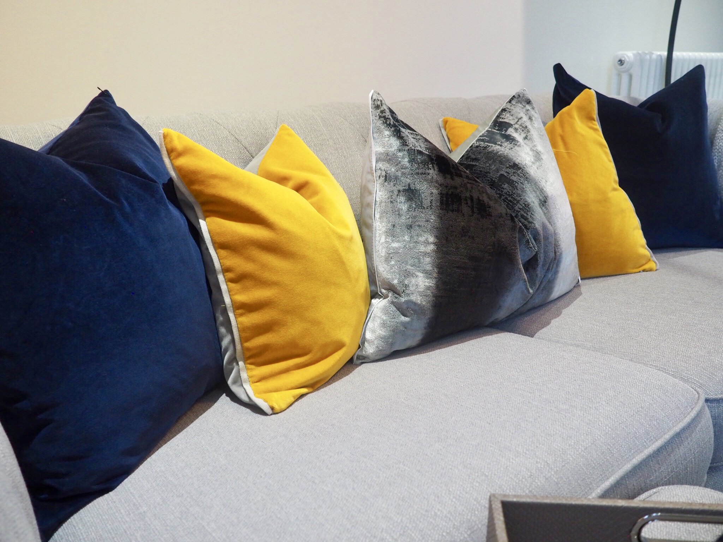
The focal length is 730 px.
* **spatial distance the silver metallic print cushion located at (432, 244) to the navy blue velvet cushion located at (662, 159):** 2.6 feet
* **estimated depth of the mustard yellow velvet cushion located at (275, 264):** 3.6 feet
* **the surface at (252, 1) z distance from camera:** 6.0 feet
* **the mustard yellow velvet cushion located at (275, 264) distance from the surface at (460, 205):** 1.2 feet
* **the navy blue velvet cushion located at (662, 159) z-depth:** 5.7 feet
* **farther item, the surface at (180, 4) vs the surface at (460, 205):** The surface at (180, 4)
* **camera depth of the silver metallic print cushion located at (432, 244):** 4.0 feet
* **sensor-to-surface at (593, 230) distance:** 5.2 feet
